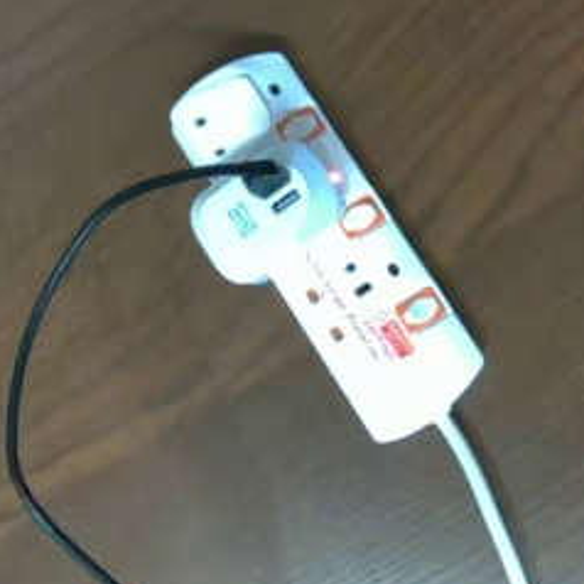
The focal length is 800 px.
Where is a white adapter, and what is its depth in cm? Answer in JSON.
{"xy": [295, 229], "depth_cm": 36.3}
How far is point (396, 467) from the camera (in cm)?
41.1
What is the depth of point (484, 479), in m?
0.395
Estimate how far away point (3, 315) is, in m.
0.475
